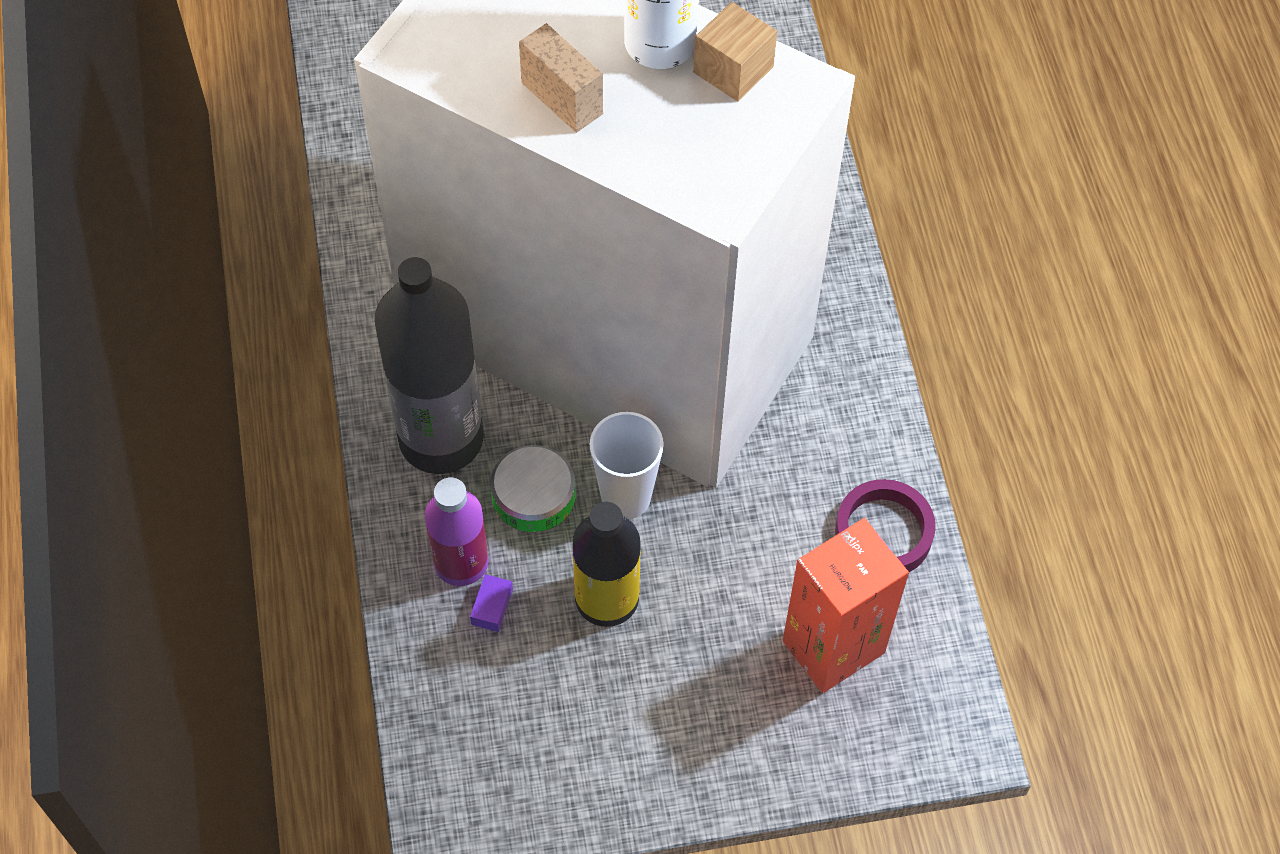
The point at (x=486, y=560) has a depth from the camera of 6.6 ft.
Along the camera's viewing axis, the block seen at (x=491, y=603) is 6.5 ft out.
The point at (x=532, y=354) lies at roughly 6.7 ft from the camera.
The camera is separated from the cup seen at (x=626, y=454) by 6.7 ft.
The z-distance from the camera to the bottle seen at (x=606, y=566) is 6.2 ft.
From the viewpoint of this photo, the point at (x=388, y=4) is 7.8 ft away.
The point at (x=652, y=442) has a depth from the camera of 6.6 ft.
